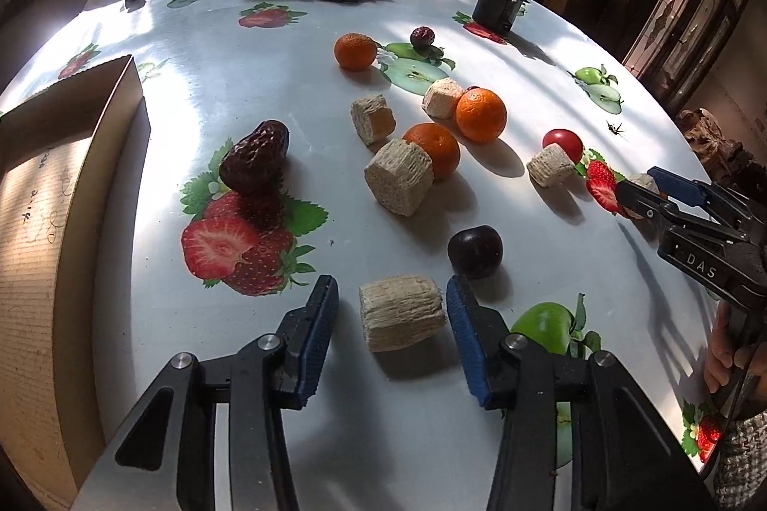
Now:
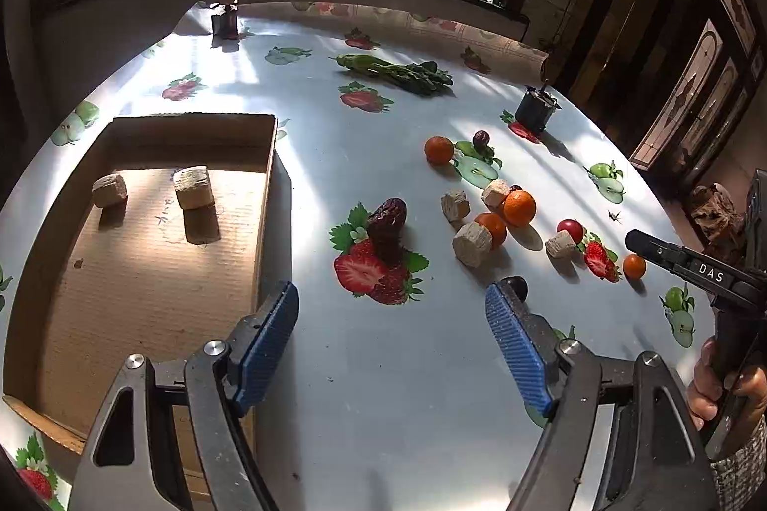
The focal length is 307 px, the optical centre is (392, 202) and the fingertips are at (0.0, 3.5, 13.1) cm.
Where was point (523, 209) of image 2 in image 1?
[485, 115]
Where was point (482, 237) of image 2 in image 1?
[410, 163]
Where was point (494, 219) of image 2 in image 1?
[435, 133]
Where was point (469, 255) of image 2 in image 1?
[393, 195]
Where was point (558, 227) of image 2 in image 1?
[544, 140]
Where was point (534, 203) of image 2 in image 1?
[503, 106]
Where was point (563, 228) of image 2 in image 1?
[552, 141]
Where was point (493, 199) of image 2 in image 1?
[438, 105]
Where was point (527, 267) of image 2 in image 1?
[500, 205]
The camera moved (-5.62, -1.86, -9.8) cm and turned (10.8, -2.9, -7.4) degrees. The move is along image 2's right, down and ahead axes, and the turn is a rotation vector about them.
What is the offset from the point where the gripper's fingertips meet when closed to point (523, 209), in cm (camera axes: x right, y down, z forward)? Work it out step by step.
In image 1: (485, 115)
Lens distortion: too large to triangulate
Depth by eye ≈ 28.1 cm
Right of the camera ≈ 12.8 cm
Down from the camera ≈ 0.7 cm
Offset = (right, down, depth) - fingertips = (12.8, 0.7, 28.1) - (0.0, 3.5, 13.1) = (12.8, -2.8, 15.0) cm
Between the fingers? no
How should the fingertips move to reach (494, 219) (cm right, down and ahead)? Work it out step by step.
In image 1: (435, 133)
Lens distortion: too large to triangulate
Depth by eye ≈ 26.1 cm
Right of the camera ≈ 9.0 cm
Down from the camera ≈ 1.5 cm
Offset = (right, down, depth) - fingertips = (9.0, 1.5, 26.1) - (0.0, 3.5, 13.1) = (9.0, -2.0, 13.0) cm
Between the fingers? no
